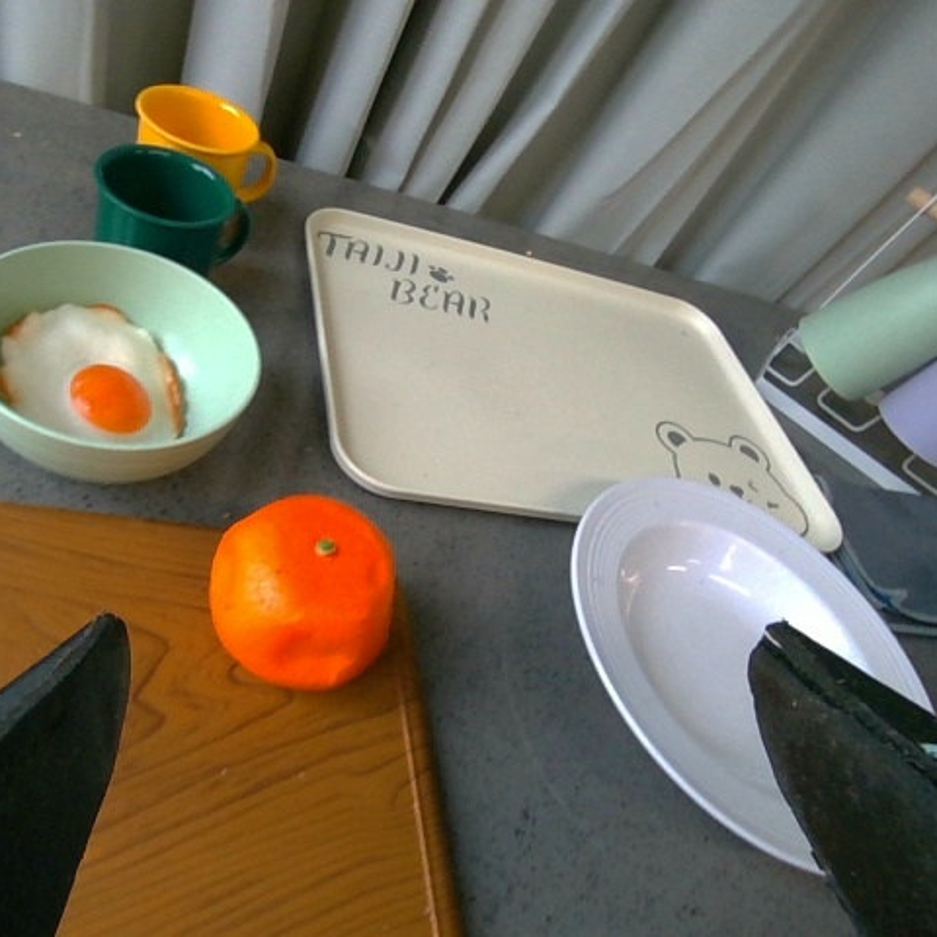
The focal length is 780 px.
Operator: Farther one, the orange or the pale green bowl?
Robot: The pale green bowl
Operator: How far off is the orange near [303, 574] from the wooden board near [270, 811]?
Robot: Approx. 85 millimeters
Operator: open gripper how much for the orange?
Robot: Approx. 69 millimeters
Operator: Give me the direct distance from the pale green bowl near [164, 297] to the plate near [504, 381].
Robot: Approx. 231 millimeters
